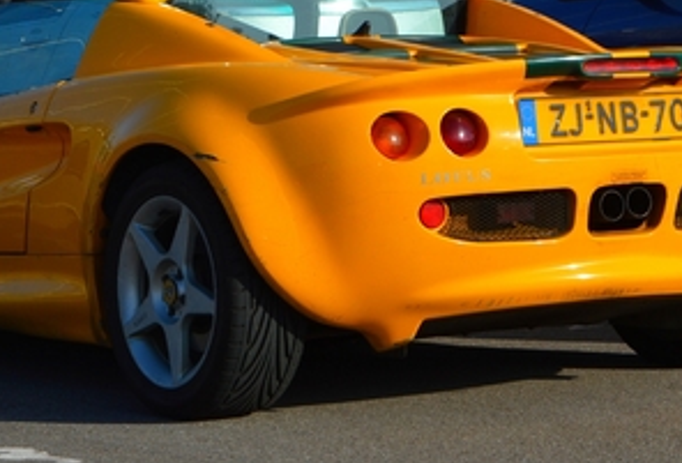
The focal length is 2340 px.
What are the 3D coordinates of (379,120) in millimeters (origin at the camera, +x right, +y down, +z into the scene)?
(93, -271, 5746)

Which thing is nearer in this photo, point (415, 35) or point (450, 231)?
point (450, 231)

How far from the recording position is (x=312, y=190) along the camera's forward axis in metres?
5.74

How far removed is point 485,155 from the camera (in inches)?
228

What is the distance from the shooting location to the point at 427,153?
5.74 meters

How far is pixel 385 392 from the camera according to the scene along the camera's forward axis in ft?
21.5

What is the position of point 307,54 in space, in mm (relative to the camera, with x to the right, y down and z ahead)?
(-89, -474, 6248)

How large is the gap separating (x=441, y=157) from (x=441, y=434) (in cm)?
70

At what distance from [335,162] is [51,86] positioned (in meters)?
1.23

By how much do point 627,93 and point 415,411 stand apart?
1006mm

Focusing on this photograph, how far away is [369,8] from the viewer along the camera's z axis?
694 cm

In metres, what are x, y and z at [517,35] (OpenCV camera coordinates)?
(0.53, -0.59, 7.09)

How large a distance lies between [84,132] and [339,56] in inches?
29.1

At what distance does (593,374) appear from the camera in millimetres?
6838

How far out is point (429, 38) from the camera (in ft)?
22.5

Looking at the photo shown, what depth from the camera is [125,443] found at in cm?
586

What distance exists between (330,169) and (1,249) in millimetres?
1425

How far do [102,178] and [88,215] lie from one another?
140 mm

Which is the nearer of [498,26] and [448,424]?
[448,424]

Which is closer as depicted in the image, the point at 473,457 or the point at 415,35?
the point at 473,457

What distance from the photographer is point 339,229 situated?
5.74 meters
